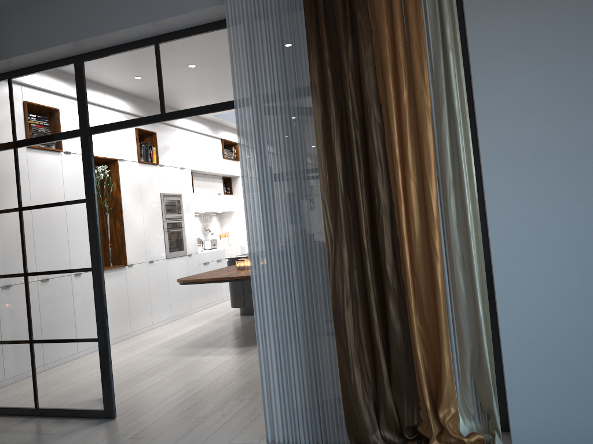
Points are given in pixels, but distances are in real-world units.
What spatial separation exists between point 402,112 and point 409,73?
222 millimetres

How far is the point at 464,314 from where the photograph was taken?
2678 millimetres

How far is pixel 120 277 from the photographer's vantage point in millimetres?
6721

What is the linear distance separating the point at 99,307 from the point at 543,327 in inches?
116

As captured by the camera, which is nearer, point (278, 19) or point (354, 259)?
point (354, 259)

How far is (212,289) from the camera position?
9.04 metres

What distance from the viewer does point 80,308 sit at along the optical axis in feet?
12.6

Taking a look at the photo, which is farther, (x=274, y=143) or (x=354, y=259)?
(x=274, y=143)

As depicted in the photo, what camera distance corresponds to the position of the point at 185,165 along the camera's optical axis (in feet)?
28.2

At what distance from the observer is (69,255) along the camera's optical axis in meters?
3.87

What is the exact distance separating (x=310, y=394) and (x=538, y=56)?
2.23 m

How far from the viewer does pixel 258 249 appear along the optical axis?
309cm

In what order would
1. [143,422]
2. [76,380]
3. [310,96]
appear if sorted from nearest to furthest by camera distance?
[310,96]
[143,422]
[76,380]

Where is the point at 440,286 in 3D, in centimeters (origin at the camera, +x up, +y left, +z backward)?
(-40, -74, -265)

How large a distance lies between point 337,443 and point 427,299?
989mm

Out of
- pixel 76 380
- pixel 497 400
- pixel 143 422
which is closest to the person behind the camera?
pixel 497 400

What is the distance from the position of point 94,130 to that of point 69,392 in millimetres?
1986

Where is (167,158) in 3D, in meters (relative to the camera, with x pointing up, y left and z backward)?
(0.80, 2.03, -8.10)

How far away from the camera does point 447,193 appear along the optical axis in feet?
8.88

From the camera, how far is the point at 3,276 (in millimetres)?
4069

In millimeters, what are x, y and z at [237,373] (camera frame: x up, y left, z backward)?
(-1483, 532, -4601)

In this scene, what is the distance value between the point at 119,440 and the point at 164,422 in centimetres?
33
